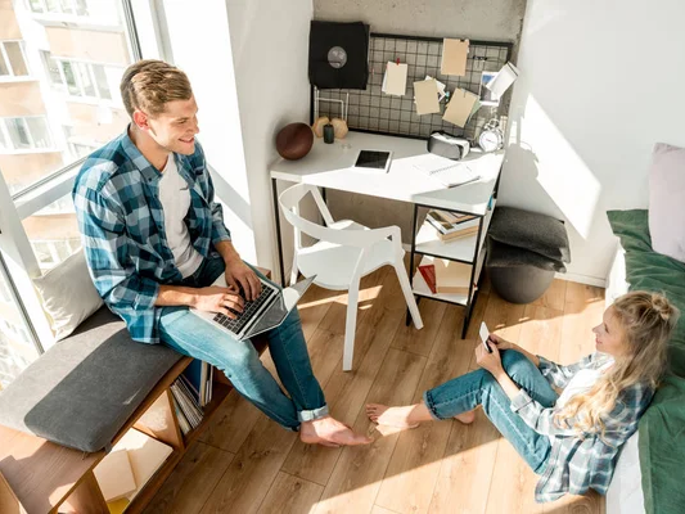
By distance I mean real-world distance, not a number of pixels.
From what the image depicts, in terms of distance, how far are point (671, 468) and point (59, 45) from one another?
220cm

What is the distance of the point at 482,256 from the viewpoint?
2.59 meters

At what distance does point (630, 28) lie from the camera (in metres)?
2.13

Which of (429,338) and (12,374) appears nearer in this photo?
(12,374)

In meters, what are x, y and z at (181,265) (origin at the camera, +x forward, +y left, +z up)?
(1.92, 0.55, -0.03)

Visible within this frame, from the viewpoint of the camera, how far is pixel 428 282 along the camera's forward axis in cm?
244

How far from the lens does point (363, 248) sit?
1.98 m

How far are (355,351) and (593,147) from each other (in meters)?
1.34

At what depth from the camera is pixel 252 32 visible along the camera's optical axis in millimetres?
2086

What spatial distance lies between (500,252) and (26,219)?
181 centimetres

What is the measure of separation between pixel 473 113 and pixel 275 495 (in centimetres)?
173

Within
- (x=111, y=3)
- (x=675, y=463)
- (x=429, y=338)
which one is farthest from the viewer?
(x=429, y=338)

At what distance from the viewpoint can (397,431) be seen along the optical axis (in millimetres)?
2051

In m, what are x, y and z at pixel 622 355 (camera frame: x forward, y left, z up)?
(1.46, -0.73, -0.26)

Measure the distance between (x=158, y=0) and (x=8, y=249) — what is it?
104cm

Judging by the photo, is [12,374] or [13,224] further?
[12,374]

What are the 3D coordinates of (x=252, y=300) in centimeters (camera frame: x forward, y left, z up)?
(190, 30, -15)

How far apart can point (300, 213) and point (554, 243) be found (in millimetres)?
1162

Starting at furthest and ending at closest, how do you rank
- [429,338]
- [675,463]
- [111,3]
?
[429,338], [111,3], [675,463]

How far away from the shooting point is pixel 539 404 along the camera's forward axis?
1.70m

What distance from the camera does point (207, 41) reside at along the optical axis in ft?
6.63

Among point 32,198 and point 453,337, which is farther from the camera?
point 453,337

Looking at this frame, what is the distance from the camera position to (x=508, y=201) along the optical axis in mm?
2663
